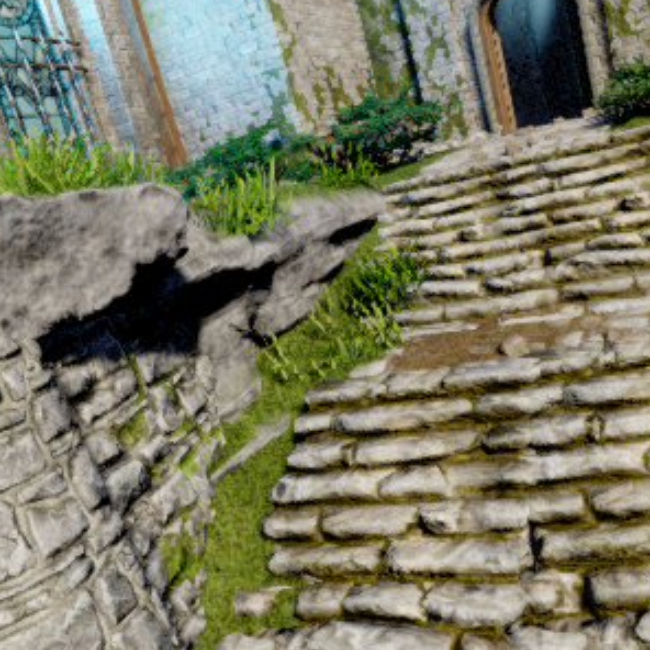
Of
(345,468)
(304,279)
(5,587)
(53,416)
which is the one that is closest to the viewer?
(5,587)

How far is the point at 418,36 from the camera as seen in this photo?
13.7 meters

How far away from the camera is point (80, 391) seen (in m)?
6.15

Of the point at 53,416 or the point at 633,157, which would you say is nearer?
the point at 53,416

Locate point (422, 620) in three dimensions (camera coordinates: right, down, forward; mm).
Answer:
(800, 2300, 5445)

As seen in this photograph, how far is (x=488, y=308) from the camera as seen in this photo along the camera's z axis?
8.16 meters

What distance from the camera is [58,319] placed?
5.80 meters

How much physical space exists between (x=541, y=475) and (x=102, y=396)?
149 inches

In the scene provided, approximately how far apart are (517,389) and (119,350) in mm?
3676

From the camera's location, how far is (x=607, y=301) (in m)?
7.27

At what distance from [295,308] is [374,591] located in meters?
4.10

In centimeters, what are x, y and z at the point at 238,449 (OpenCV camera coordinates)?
(-82, 129, 762)

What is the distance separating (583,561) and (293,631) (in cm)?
244

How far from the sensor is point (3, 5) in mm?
11933

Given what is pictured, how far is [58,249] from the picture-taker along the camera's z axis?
5.76m

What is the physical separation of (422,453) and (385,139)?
8.06 meters

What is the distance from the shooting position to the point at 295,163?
12838 millimetres

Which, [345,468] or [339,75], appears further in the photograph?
[339,75]

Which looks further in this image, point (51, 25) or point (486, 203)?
point (51, 25)

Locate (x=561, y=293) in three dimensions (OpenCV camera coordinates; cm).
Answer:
(277, -37, 778)

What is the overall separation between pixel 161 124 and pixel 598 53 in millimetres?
8220

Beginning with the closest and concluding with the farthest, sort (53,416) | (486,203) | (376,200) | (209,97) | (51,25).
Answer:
(53,416), (486,203), (376,200), (51,25), (209,97)

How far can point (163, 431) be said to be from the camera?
699 centimetres
